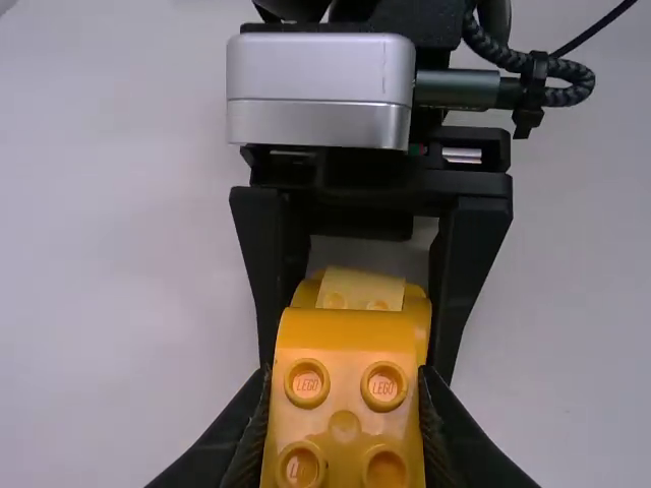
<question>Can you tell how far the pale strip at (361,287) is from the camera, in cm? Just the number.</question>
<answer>12.5</answer>
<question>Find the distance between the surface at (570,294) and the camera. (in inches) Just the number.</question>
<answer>7.4</answer>
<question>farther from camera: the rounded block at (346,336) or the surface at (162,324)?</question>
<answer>surface at (162,324)</answer>
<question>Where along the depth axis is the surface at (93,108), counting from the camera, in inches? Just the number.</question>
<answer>11.7</answer>
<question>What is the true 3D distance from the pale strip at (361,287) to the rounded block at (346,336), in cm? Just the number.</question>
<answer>3.3</answer>
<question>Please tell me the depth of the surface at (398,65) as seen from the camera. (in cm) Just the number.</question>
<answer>8.4</answer>
